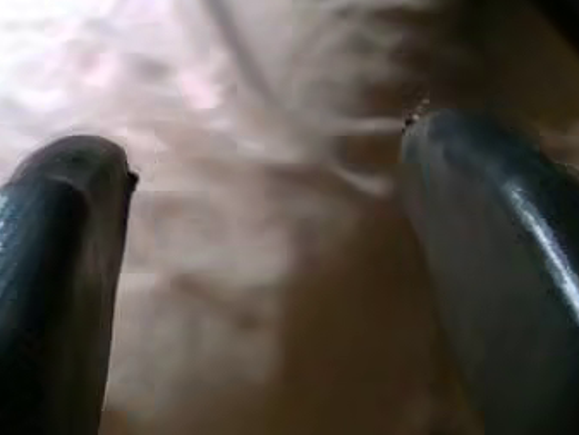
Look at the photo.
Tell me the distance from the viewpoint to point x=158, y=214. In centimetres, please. 23.7 cm
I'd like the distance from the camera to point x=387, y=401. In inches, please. 9.5 in
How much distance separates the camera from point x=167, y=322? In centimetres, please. 20.6 cm
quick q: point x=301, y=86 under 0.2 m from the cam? no
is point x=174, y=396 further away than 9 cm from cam yes
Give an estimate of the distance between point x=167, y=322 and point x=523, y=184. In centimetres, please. 15.2 cm
